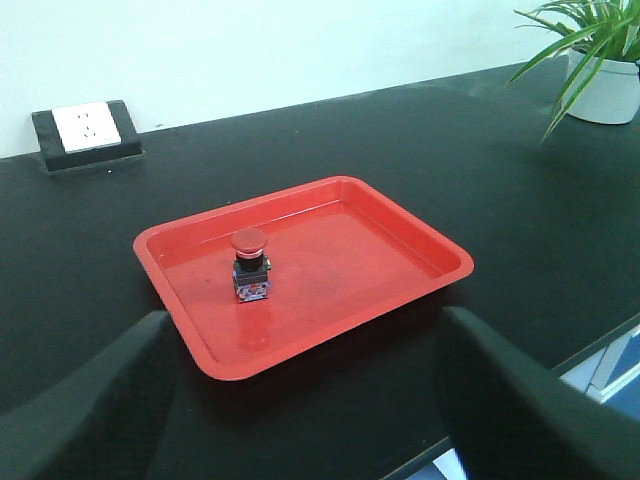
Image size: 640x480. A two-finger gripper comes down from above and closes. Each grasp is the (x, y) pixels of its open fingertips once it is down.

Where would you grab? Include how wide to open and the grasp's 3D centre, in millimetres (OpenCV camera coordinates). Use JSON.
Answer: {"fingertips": [[221, 263], [277, 260]], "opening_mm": 58, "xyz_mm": [-65, 46, 523]}

